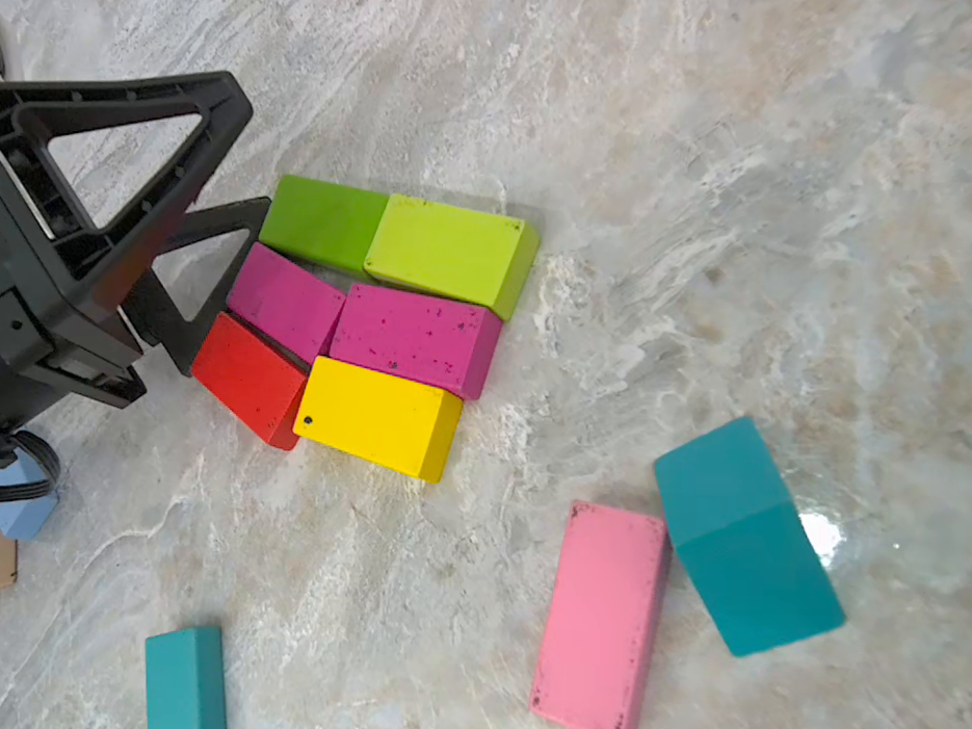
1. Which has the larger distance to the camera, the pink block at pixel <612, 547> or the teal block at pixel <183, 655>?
The teal block
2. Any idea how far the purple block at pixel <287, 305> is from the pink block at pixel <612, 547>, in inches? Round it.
~6 inches
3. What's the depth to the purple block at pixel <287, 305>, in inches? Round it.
~11 inches
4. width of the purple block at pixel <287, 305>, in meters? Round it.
~0.03 meters
